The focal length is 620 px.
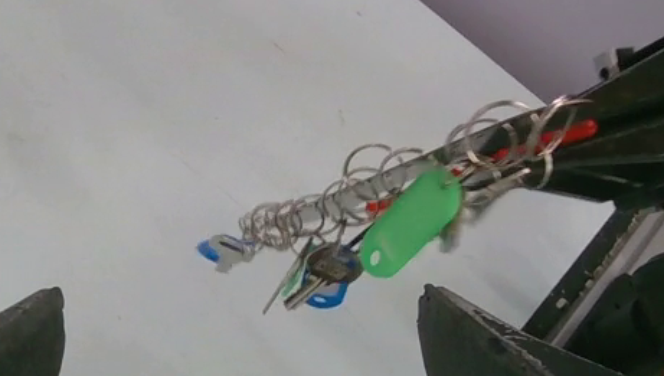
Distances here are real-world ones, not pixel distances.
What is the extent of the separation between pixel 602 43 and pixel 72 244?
2.159ft

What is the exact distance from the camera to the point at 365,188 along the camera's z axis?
24.7 cm

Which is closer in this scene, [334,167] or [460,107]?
[334,167]

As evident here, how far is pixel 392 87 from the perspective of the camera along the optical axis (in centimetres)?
72.9

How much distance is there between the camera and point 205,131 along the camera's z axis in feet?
1.95

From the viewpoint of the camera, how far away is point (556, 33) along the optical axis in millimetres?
829

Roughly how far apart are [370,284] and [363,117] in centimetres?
20.3

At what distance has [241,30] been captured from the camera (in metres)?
0.70

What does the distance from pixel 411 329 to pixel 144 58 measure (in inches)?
14.64

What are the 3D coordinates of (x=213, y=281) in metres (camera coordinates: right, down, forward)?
(-0.099, 0.078, 0.507)

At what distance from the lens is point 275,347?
1.621 ft

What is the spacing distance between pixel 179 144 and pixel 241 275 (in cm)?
14.5

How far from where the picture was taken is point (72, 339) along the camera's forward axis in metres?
0.44

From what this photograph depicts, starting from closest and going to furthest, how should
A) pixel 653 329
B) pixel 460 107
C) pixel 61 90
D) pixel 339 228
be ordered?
pixel 339 228 → pixel 653 329 → pixel 61 90 → pixel 460 107

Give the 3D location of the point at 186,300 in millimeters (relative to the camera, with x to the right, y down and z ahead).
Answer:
(-118, 91, 488)

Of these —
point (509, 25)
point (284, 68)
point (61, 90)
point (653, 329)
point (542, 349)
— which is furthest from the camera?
point (509, 25)

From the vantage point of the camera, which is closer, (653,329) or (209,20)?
(653,329)

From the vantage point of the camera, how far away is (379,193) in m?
0.24

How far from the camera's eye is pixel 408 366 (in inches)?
20.84

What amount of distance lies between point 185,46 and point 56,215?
248mm

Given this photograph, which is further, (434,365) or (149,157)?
(149,157)

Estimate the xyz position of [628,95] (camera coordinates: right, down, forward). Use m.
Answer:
(0.114, -0.035, 0.259)

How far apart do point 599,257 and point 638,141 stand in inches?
18.30
